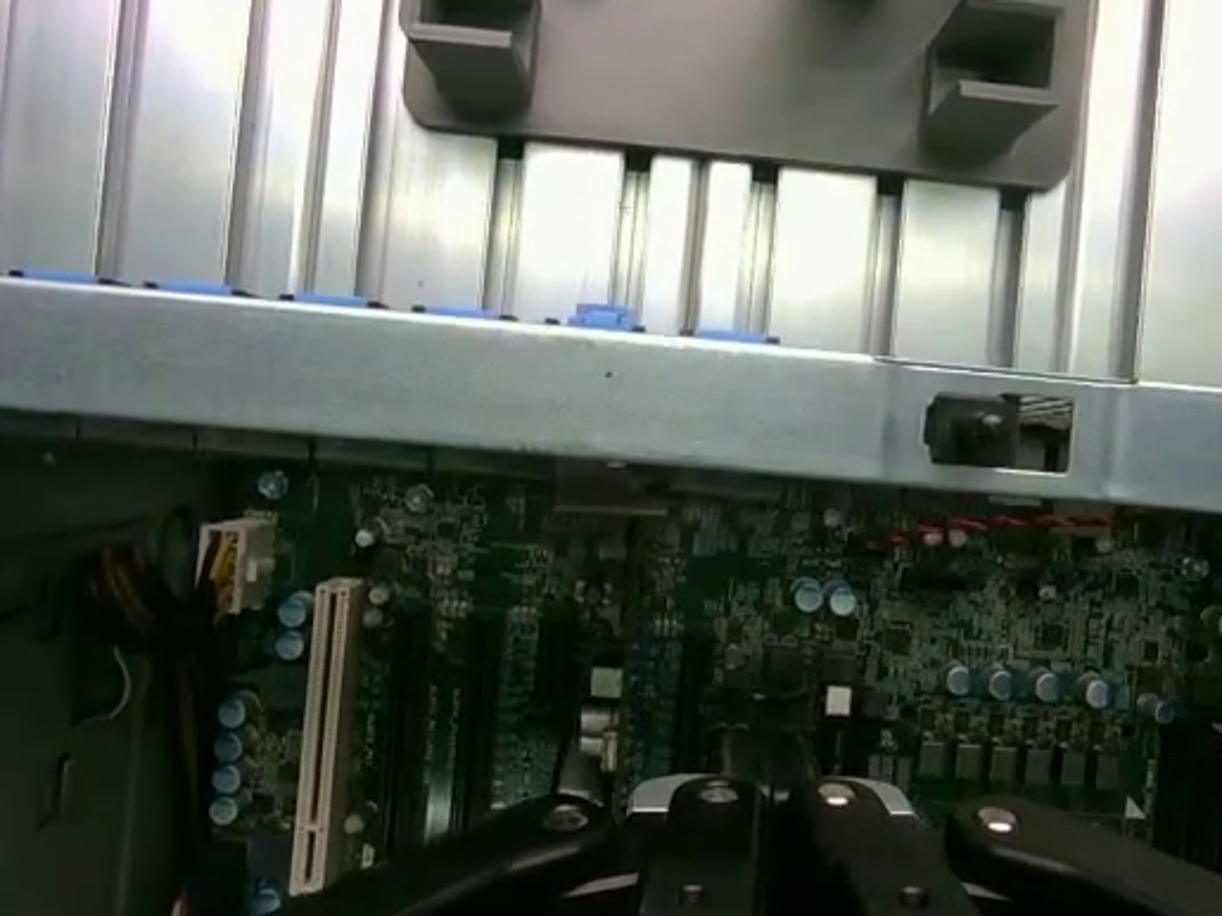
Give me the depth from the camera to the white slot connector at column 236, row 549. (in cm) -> It's 24.5 cm away.
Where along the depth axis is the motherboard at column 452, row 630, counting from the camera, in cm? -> Roughly 26.9 cm.
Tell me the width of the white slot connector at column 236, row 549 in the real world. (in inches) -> Approximately 0.8 in.
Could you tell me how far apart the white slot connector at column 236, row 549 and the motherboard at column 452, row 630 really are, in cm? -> Close to 6.2 cm.
